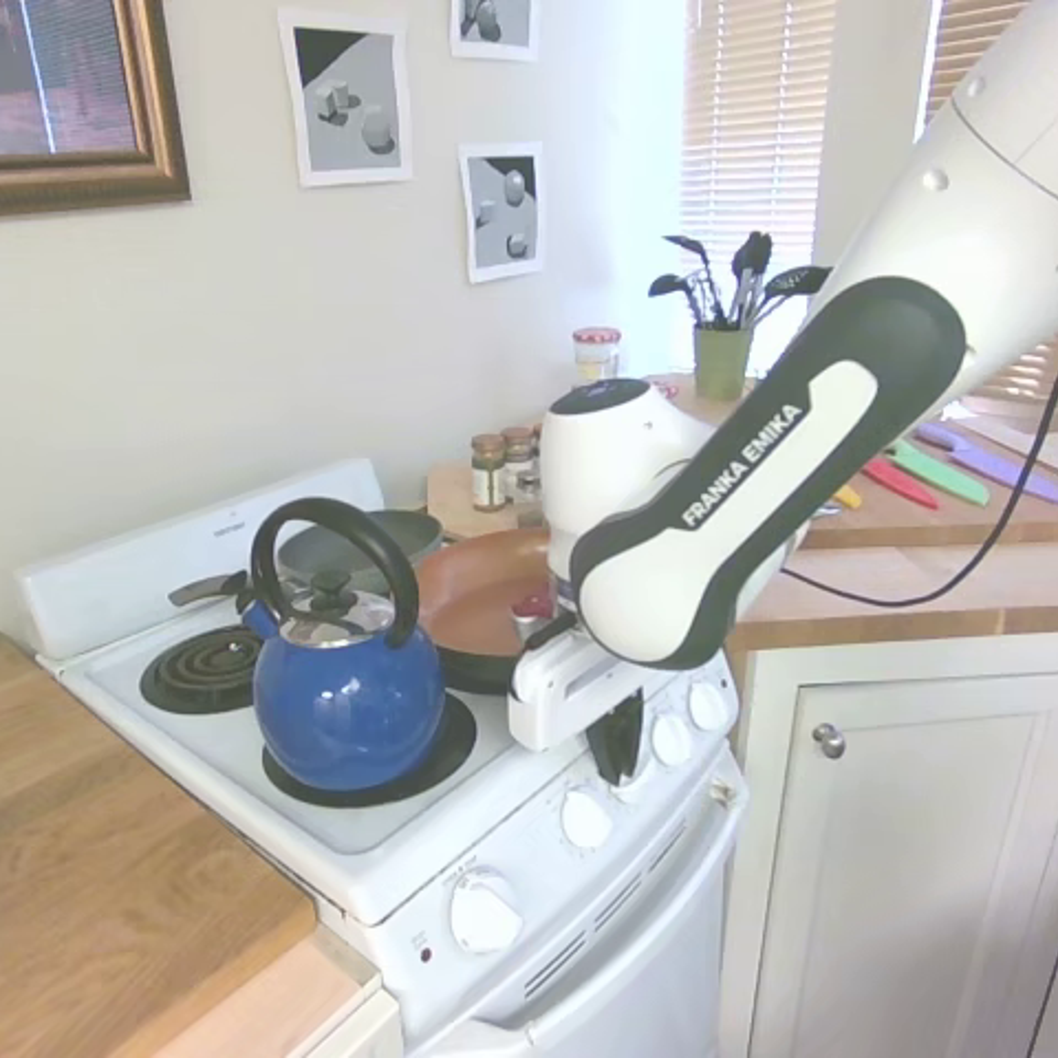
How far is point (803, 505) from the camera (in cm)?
41.3
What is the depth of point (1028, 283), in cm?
35.4
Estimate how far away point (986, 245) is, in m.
0.355
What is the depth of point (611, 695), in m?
0.670
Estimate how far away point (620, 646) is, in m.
0.498
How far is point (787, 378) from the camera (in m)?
0.396
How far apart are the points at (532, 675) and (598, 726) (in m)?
0.119
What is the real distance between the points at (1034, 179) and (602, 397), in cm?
26.1
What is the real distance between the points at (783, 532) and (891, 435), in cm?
6.6
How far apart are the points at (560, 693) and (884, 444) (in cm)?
30.5
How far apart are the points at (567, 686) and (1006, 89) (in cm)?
43.1
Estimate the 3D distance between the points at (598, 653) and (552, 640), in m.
0.041
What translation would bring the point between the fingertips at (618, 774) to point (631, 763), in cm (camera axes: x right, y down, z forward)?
0.8, -1.3, -1.2
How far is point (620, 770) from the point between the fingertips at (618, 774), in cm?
2.2
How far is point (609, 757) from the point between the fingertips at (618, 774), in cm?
3.8
